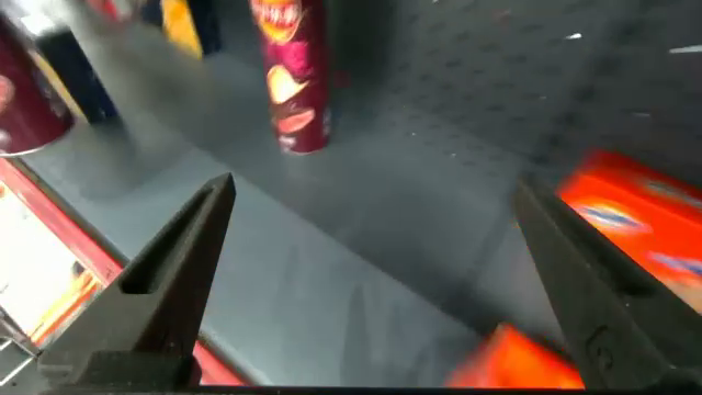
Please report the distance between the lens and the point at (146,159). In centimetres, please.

Approximately 38.7 cm.

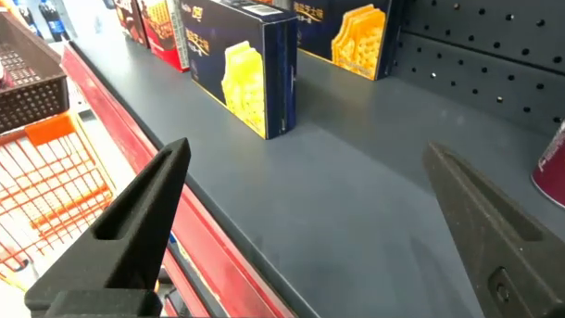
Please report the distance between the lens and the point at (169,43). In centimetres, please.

Approximately 35.9 cm.

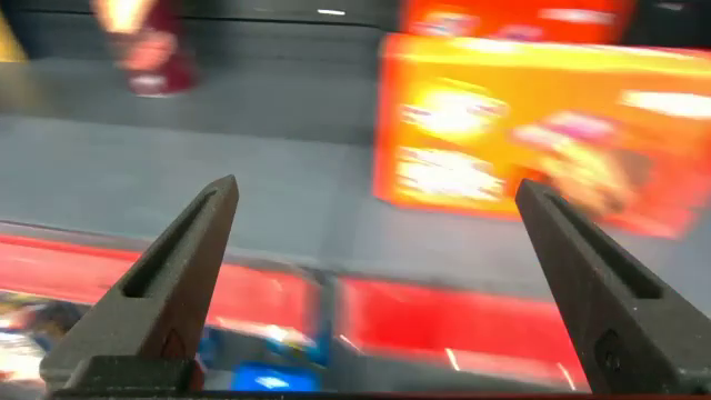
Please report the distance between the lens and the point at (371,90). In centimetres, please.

Approximately 37.7 cm.

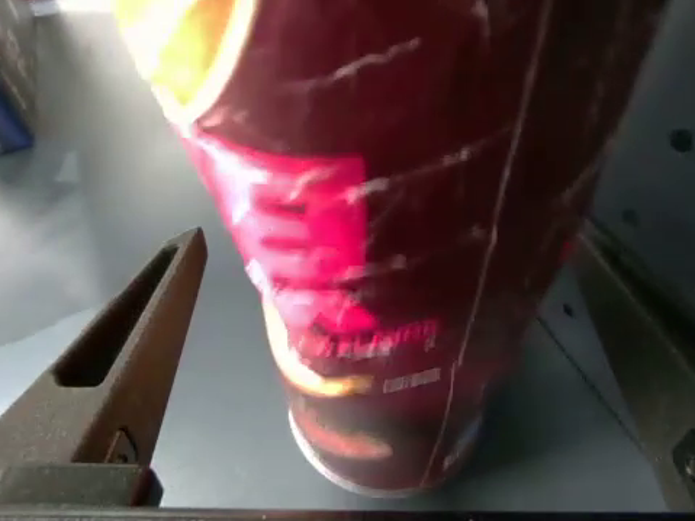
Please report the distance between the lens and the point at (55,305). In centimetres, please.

Approximately 20.1 cm.

